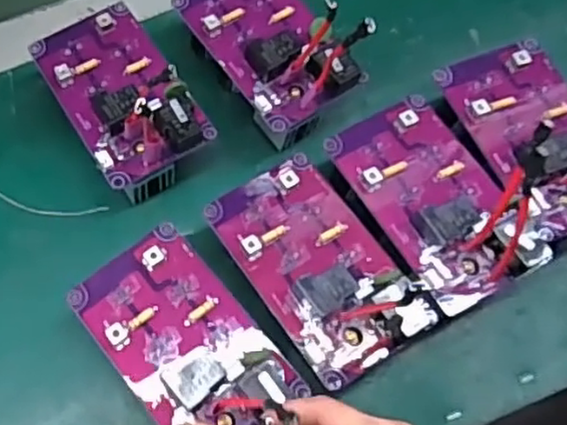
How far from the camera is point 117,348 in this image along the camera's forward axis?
0.406m

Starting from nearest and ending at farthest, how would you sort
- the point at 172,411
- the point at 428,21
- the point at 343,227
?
1. the point at 172,411
2. the point at 343,227
3. the point at 428,21

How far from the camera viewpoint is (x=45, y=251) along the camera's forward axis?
1.561ft

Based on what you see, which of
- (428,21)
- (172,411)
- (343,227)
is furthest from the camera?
(428,21)

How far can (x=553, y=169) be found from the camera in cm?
49.0

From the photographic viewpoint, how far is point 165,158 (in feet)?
1.527

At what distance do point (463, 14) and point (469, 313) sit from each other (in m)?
0.256

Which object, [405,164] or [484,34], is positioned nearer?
[405,164]

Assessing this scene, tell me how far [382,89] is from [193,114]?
0.606 feet

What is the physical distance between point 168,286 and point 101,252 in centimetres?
8.7

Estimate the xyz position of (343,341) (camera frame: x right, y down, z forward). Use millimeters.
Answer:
(33, 78, 432)

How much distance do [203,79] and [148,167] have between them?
0.135 m

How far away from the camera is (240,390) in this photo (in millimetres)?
396

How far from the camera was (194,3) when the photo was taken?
514mm

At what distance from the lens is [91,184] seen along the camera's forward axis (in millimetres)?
506

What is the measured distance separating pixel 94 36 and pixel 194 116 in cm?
10.9

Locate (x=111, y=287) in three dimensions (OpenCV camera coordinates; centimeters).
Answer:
(-10.9, 4.8, 42.0)

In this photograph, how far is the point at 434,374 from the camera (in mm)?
489

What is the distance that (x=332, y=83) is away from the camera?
492 millimetres

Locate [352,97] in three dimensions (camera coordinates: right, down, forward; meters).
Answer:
(0.052, -0.092, 0.567)

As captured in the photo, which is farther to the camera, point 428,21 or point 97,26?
point 428,21

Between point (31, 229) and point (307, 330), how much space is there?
0.700 feet
